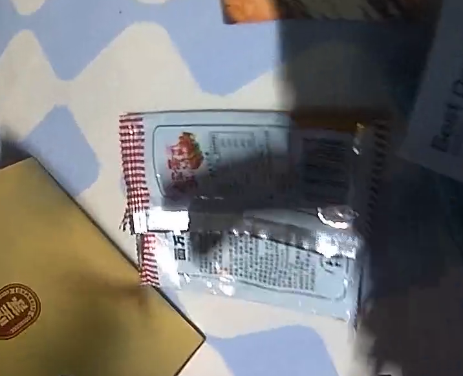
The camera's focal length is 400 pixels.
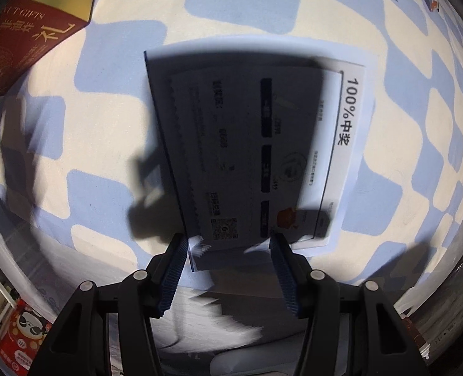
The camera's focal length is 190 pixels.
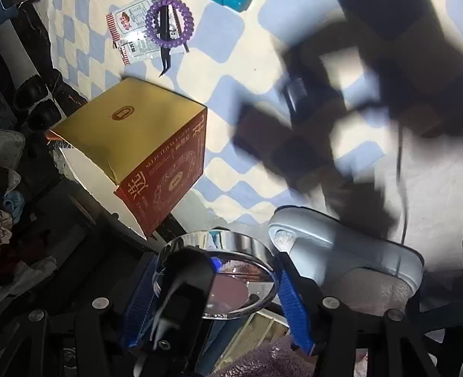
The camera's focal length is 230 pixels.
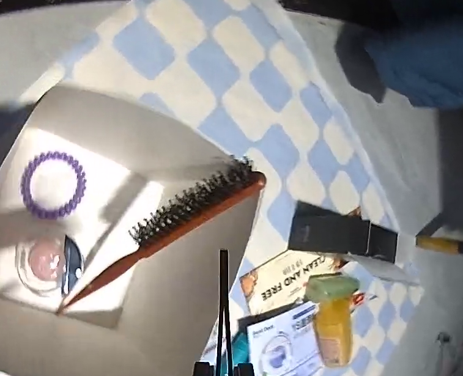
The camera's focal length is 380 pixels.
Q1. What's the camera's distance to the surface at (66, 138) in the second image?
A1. about 8.1 cm

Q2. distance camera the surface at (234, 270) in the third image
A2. about 10.8 cm

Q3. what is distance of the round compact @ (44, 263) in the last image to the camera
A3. about 28.1 cm

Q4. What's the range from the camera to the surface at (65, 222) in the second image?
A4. about 10.3 cm

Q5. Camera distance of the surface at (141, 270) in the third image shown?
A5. about 9.6 cm

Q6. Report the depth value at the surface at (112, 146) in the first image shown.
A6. about 14.7 cm

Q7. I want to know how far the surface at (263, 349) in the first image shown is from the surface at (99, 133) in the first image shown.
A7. about 10.7 cm

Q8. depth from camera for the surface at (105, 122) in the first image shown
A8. about 14.5 cm

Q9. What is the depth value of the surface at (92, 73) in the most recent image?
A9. about 30.9 cm

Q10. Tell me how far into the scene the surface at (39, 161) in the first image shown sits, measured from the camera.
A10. about 16.9 cm

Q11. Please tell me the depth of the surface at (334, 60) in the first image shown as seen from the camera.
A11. about 10.4 cm

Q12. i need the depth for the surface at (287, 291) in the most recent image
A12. about 43.5 cm

